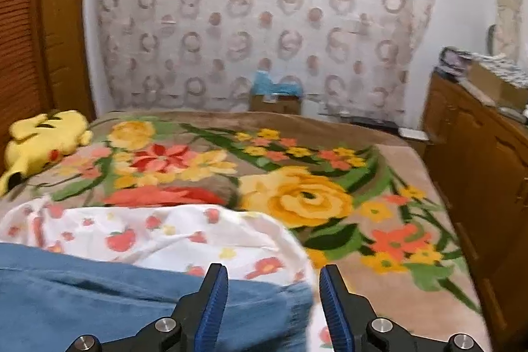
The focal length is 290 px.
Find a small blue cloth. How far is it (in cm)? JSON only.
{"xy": [264, 87], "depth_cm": 166.8}
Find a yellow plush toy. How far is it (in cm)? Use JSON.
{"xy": [45, 139], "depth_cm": 76.6}
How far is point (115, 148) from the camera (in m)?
0.96
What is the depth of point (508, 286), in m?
0.83
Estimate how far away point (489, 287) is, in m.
0.94
